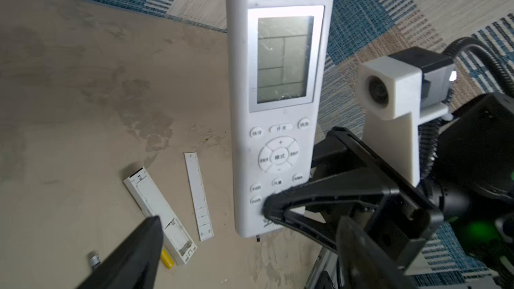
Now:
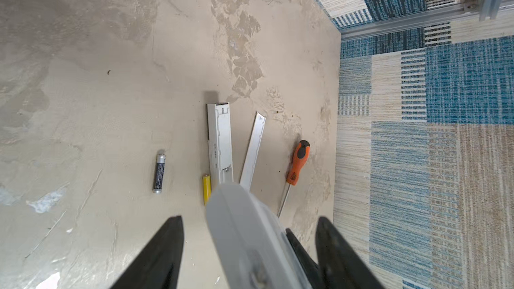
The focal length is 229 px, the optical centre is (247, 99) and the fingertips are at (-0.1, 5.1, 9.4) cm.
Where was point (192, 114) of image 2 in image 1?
[112, 198]
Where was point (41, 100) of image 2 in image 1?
out of view
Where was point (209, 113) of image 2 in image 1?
[129, 187]
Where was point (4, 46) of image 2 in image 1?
out of view
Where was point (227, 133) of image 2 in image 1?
[156, 193]
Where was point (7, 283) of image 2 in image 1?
out of view
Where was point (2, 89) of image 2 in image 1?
out of view
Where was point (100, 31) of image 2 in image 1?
out of view
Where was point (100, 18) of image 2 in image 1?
out of view
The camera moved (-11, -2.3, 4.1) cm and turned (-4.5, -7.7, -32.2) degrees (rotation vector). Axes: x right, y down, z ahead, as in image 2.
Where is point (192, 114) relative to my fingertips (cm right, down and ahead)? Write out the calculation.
In image 1: (112, 198)
Lens distortion: small
With the camera's turn undone = (112, 198) rotated by (4.5, 7.7, 32.2) degrees = (128, 101)
Parallax in x = 128 − 192 = -64 px
Pixels from centre = 128 − 247 = -119 px
Depth = (focal length × move right − pixels from centre × move ahead) ÷ parallax = (229 × (-11) − (-119) × 4.1) ÷ (-64) = (-2519 − (-487.9)) ÷ (-64) = -2031.1 ÷ (-64) = 31.7 cm
Right of the camera ≈ -7.7 cm
Down from the camera ≈ 1.9 cm
Offset = (right, down, depth) − fingertips = (-7.7, 1.9, 31.7) − (-0.1, 5.1, 9.4) = (-7.6, -3.2, 22.3) cm
Between the fingers? no
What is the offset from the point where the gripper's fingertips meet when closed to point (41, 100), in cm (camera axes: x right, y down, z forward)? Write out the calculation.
In image 1: out of view, so can't triangulate
Estimated depth ≈ 20.0 cm
Right of the camera ≈ -18.2 cm
Down from the camera ≈ 0.1 cm
Offset = (right, down, depth) − fingertips = (-18.2, 0.1, 20.0) − (-0.1, 5.1, 9.4) = (-18.1, -5.0, 10.6) cm
Between the fingers? no
